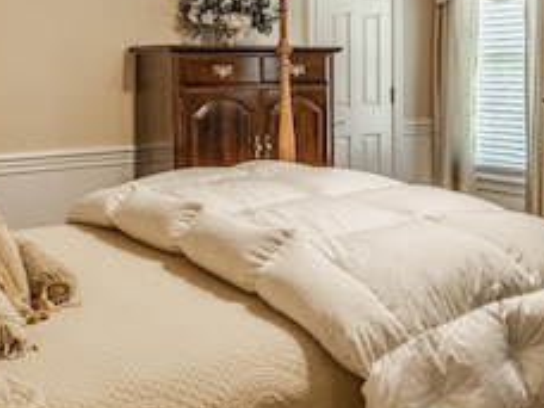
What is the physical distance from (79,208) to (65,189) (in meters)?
1.60

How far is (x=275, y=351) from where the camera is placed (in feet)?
5.34

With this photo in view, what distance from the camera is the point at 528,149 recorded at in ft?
16.4

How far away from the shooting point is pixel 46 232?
8.98 feet

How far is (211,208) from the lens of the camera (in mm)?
2265

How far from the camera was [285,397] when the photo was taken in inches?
61.6

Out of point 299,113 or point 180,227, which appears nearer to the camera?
point 180,227

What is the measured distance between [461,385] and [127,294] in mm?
787

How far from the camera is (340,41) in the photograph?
17.2 ft

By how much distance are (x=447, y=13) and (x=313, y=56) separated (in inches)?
60.1

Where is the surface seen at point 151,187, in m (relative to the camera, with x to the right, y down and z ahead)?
(-0.39, -0.06, 2.75)

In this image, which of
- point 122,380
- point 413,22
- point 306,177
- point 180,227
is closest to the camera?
point 122,380

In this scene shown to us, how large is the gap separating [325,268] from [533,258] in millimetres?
559

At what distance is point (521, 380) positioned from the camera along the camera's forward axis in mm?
1811

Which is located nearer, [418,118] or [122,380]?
[122,380]

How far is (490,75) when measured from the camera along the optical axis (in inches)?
208

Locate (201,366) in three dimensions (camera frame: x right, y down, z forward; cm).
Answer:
(-12, 29, 153)

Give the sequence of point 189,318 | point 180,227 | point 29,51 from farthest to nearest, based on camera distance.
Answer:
point 29,51
point 180,227
point 189,318

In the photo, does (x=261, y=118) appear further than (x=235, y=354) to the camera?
Yes

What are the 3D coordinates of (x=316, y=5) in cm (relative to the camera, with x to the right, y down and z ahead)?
(28, -126, 508)

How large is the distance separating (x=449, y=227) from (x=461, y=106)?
3560 mm

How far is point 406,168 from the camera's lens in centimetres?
569

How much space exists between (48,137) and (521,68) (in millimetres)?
2898
